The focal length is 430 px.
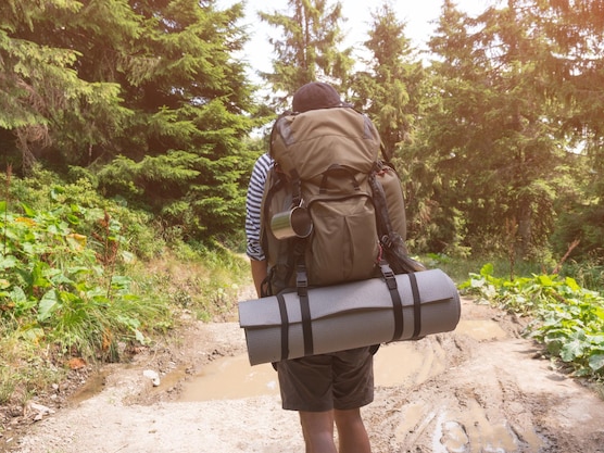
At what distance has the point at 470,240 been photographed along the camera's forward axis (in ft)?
54.6

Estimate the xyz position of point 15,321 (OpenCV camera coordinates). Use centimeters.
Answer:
(-260, 86, 395)

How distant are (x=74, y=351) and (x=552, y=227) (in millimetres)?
14118

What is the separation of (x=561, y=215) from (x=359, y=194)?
9.87 m

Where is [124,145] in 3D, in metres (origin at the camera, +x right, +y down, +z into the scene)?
(-3.45, -1.58, 8.43)

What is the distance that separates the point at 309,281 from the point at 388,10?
19608mm

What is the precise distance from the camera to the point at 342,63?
683 inches

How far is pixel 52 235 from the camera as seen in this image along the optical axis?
205 inches

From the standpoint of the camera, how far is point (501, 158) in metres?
12.5

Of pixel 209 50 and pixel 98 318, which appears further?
pixel 209 50

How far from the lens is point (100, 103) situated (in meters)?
7.10

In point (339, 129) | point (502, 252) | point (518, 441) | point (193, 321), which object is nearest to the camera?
point (339, 129)

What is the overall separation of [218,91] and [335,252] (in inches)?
343

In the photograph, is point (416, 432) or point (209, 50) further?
point (209, 50)

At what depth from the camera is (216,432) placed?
313 centimetres

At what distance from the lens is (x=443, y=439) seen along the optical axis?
287 centimetres

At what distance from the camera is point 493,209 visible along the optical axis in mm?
14288

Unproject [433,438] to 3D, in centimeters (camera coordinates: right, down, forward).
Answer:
(88, 141, 289)

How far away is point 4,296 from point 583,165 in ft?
43.6

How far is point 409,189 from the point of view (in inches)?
668

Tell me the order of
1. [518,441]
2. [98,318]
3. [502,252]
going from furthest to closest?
[502,252] > [98,318] > [518,441]

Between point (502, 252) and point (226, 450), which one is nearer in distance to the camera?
point (226, 450)

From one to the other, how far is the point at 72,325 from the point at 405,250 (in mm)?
3664
